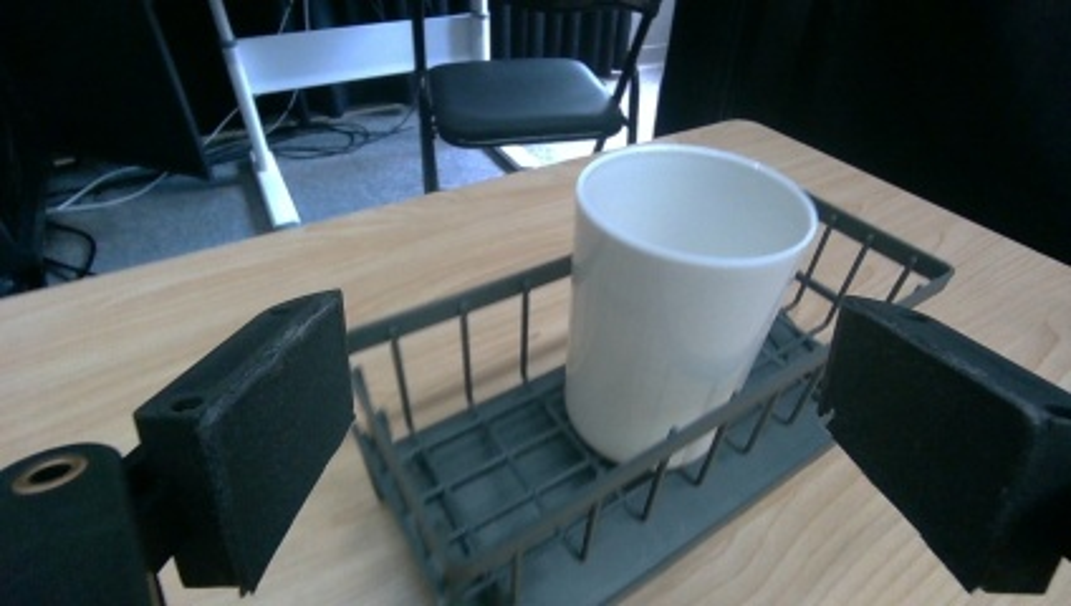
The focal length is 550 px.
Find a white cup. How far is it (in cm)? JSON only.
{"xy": [698, 225], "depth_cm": 20.4}
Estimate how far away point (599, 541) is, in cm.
21.9
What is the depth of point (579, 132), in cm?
104.7
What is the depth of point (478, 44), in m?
1.787
